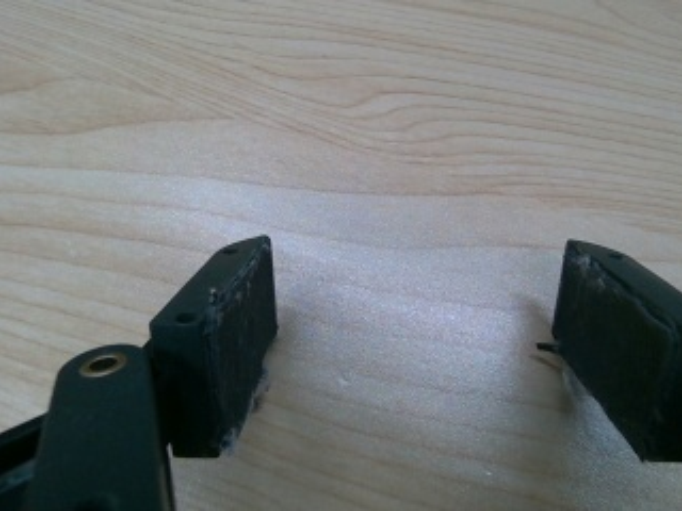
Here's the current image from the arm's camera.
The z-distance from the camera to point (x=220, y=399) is 69 millimeters.
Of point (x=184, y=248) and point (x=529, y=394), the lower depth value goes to point (x=529, y=394).
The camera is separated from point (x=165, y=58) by 155 millimeters.
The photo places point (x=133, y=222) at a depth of 125 millimeters.
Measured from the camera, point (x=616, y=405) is 71 millimeters away.
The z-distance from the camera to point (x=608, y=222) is 115 millimeters.
